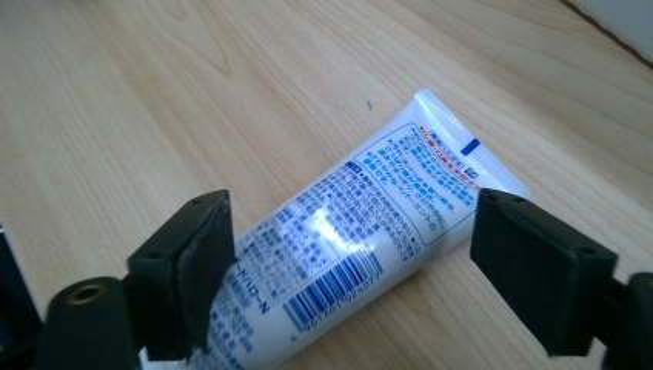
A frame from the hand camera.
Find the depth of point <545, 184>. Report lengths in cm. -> 13.4 cm
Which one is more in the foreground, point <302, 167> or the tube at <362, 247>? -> the tube at <362, 247>
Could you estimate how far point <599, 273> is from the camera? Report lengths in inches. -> 2.4 in
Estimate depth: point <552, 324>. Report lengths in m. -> 0.068 m
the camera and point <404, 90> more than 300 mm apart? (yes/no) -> no
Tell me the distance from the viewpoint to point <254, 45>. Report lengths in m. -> 0.172 m
